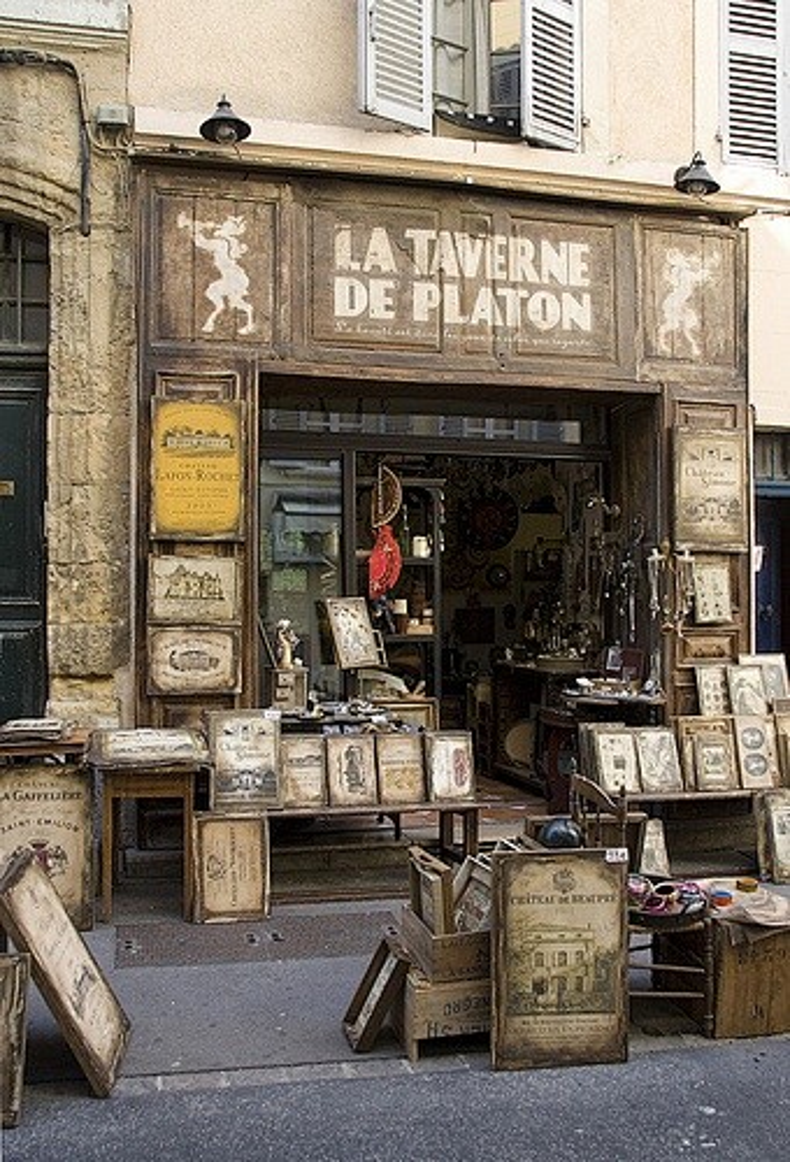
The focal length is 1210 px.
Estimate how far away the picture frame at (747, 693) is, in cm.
836.7
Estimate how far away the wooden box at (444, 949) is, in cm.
477.0
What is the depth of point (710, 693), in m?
8.36
